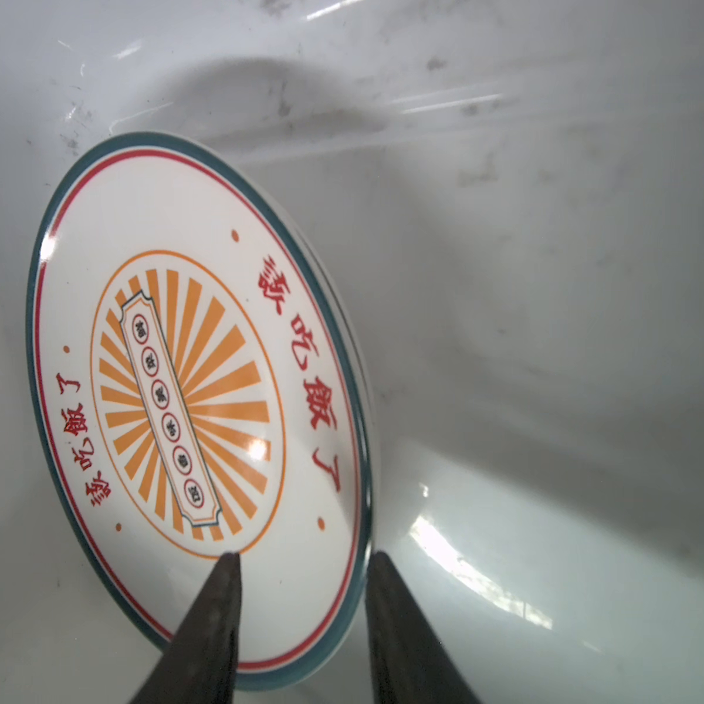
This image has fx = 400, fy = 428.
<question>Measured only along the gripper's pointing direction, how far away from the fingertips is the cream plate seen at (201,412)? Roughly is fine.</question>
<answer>5 cm ahead.</answer>
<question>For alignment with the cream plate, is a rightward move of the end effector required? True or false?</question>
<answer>false</answer>
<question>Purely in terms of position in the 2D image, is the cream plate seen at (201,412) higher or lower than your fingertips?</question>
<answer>In the 2D image, the cream plate seen at (201,412) appears higher than the fingertips.</answer>
